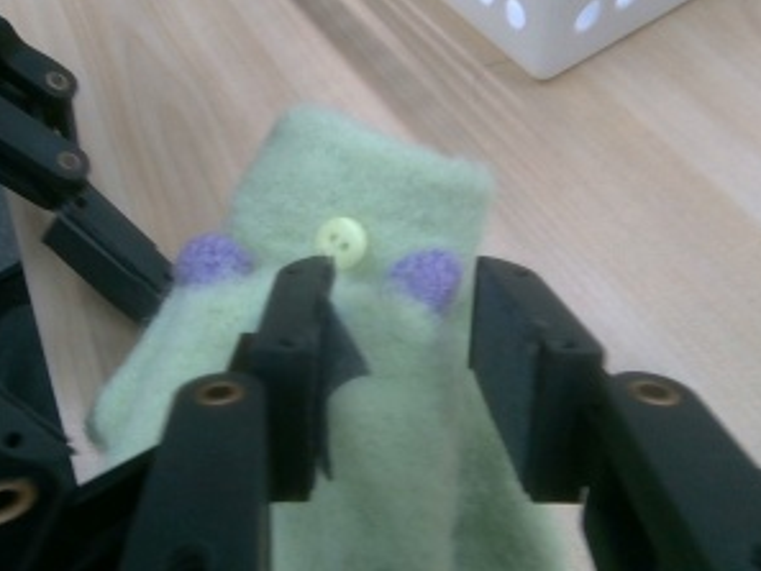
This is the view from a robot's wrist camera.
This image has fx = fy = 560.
### If tape were laid horizontally from the left edge of the picture, which would it reach using less tape, the decorated mitten or the small purple knitted button located at [213, 257]?
the small purple knitted button

### If a scanner bar swept this photo starting at its right side, which would it pass over later, the small purple knitted button located at [213, 257] or the yellow button located at [342, 236]?
the small purple knitted button

